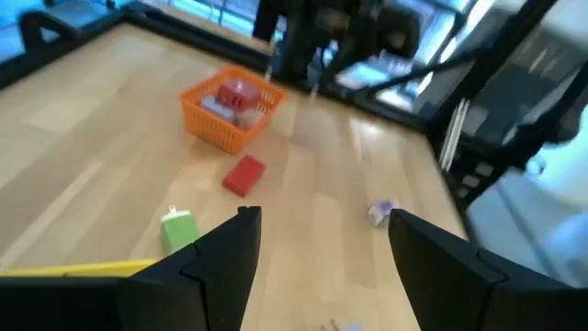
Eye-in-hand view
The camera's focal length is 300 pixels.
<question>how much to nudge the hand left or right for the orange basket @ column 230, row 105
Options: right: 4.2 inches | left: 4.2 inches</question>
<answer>left: 4.2 inches</answer>
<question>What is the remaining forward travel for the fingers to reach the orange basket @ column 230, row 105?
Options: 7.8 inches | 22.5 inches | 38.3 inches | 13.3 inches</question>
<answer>13.3 inches</answer>
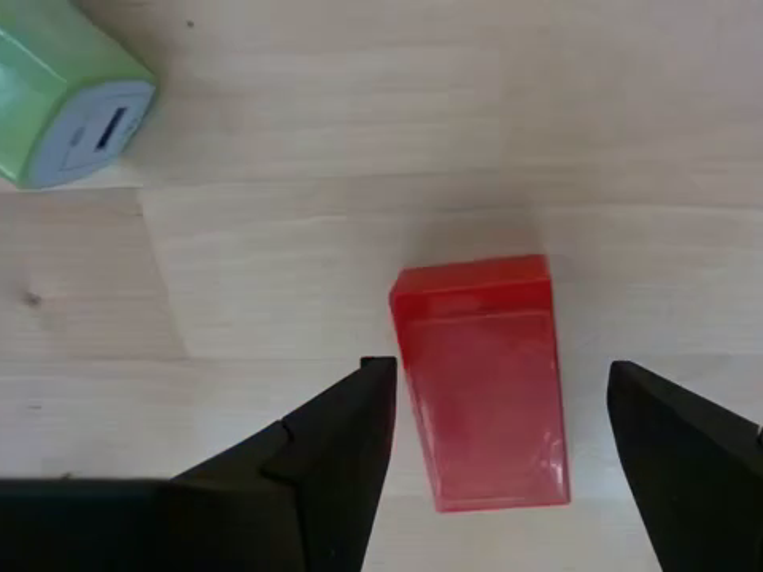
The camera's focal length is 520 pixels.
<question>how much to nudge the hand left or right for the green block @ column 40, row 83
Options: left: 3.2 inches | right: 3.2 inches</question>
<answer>left: 3.2 inches</answer>
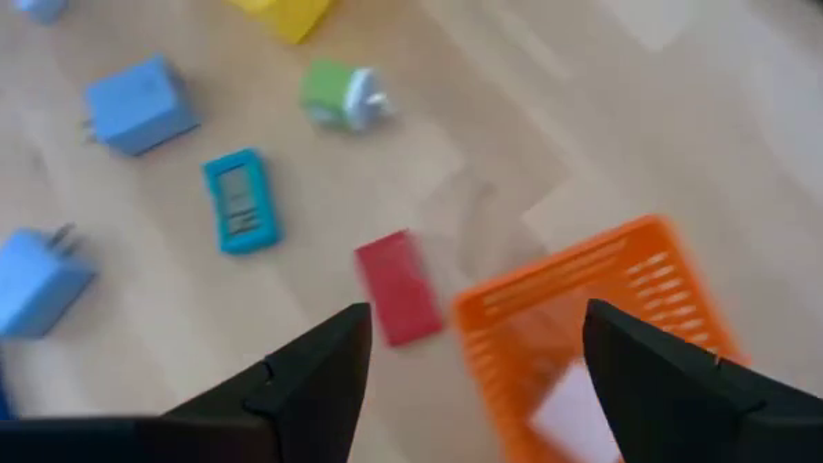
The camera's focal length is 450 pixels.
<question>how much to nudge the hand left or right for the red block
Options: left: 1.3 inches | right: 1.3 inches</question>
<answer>left: 1.3 inches</answer>
